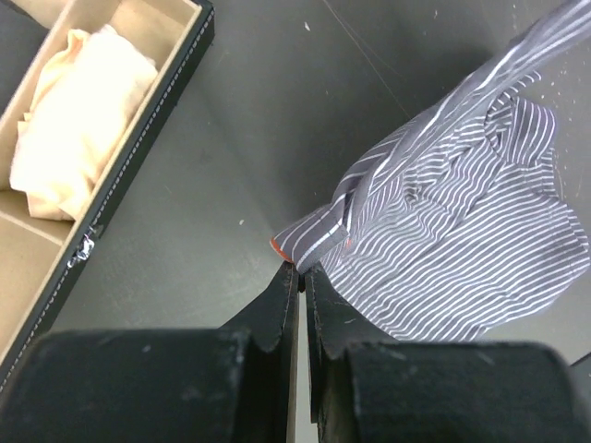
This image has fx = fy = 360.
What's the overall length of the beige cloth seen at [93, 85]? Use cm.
Along its longest axis, the beige cloth seen at [93, 85] measures 11.5 cm.
